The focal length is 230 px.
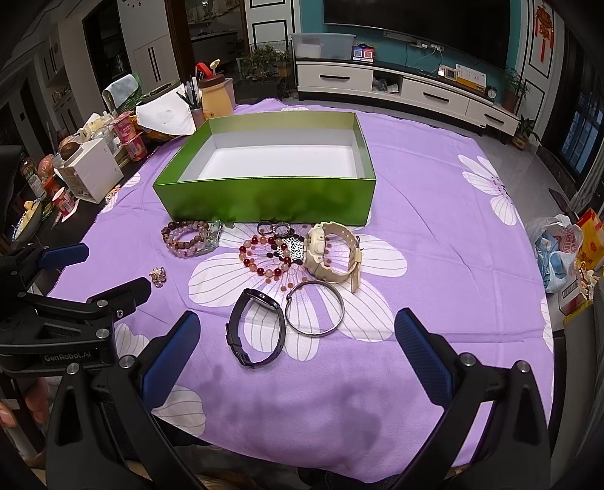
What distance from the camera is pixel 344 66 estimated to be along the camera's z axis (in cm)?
135.2

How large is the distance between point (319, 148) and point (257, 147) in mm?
118

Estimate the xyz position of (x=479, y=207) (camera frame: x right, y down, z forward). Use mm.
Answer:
(307, -65, 304)

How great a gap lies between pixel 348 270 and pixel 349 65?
1.791 metres

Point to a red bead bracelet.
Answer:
(264, 256)

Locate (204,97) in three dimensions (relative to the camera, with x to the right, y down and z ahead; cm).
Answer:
(-21.1, -33.0, 40.9)

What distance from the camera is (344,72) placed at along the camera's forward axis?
4.571 feet

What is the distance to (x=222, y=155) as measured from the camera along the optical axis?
406 millimetres

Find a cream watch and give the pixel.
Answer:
(330, 251)

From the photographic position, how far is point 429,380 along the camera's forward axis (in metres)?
0.069

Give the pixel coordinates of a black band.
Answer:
[257,328]

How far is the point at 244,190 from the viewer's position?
9.90 inches

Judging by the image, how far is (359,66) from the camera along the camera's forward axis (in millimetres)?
1319

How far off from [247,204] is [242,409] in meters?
0.223

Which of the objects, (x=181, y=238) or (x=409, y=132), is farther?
(x=409, y=132)

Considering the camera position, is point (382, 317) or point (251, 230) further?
point (251, 230)

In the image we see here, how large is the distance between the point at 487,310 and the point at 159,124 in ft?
2.301

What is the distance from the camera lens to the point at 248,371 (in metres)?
0.190

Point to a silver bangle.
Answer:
(314, 307)

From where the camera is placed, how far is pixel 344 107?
5.164 feet

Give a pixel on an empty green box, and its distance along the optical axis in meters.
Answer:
(264, 200), 0.262 meters

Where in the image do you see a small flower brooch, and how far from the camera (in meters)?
(157,275), 0.246 meters

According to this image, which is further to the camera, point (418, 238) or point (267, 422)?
point (418, 238)
